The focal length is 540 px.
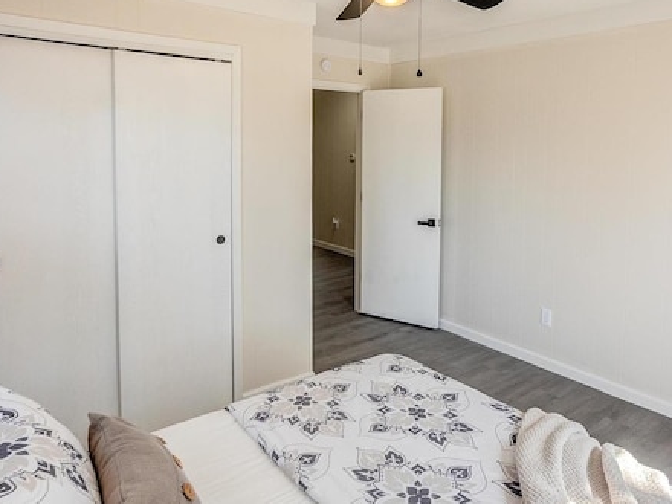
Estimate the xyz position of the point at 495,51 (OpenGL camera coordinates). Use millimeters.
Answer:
(1182, 1482, -3931)

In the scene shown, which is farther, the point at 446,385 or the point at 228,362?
the point at 228,362

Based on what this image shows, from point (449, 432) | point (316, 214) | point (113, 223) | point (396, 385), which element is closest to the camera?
point (449, 432)

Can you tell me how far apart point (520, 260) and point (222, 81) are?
7.82ft

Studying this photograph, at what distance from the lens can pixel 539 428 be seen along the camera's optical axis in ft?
5.63

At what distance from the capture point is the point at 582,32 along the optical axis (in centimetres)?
334

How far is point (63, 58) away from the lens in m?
2.64

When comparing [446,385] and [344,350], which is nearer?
[446,385]

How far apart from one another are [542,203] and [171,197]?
8.01 feet

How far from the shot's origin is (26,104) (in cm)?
257

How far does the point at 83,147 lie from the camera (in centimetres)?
273

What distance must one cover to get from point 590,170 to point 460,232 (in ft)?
4.09

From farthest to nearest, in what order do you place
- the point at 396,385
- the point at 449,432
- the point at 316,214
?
1. the point at 316,214
2. the point at 396,385
3. the point at 449,432

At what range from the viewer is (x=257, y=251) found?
130 inches

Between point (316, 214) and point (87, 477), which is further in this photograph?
point (316, 214)

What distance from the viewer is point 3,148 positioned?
254 centimetres

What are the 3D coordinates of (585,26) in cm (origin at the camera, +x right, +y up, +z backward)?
(158, 142, -332)

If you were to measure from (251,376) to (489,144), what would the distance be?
2.42 m

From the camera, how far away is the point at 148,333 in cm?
300

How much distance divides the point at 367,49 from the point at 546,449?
3887 millimetres

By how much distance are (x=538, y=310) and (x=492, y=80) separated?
1.75 meters

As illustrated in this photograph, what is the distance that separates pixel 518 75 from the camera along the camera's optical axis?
3.79 metres

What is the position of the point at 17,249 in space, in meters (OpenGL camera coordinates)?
(-1.45, 0.01, -2.62)
